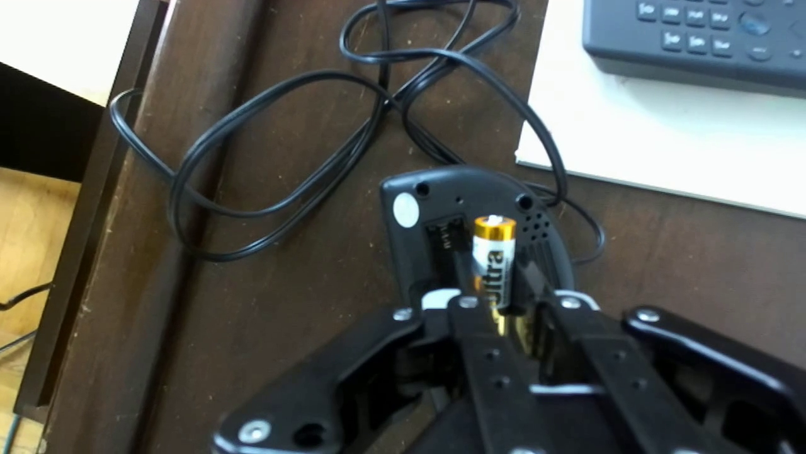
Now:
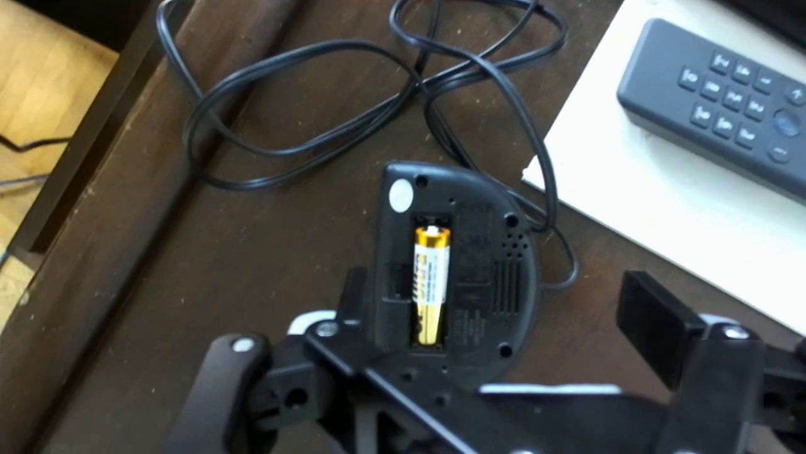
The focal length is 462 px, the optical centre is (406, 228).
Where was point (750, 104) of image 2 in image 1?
[713, 17]
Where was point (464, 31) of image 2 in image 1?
[414, 40]
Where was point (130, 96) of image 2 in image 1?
[102, 215]
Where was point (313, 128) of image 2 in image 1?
[295, 178]
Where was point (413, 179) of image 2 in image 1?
[413, 189]
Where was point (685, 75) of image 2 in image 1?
[641, 9]
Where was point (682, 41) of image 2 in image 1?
out of view
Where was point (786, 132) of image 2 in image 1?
[757, 31]
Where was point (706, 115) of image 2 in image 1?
[676, 38]
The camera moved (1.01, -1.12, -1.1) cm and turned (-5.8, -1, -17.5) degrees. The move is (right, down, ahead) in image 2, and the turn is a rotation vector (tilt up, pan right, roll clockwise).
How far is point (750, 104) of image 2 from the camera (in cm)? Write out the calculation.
Same point in image 1: (713, 17)
Lens distortion: small
Without the rotation = (713, 17) rotated by (5.8, 1, 17.5) degrees = (798, 67)
Disparity in x = 798 - 750 = 48 px
Pixels from centre = 798 - 406 = 392 px
Depth = (focal length * move right - pixels from centre * move ahead) / disparity = (462 * 1.01 - 392 * (-1.1)) / 48 = (466.62 - (-431.2)) / 48 = 897.82 / 48 = 18.7 cm
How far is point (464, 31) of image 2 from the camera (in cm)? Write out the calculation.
Same point in image 1: (414, 40)
Lens distortion: small
Without the rotation = (414, 40) rotated by (5.8, 1, 17.5) degrees = (489, -4)
Disparity in y = -4 - 31 = -35 px
Pixels from centre = -4 - 228 = -232 px
Depth = (focal length * move down - pixels from centre * move ahead) / disparity = (462 * (-1.12) - (-232) * (-1.1)) / (-35) = (-517.44 - 255.2) / (-35) = -772.64 / (-35) = 22.1 cm
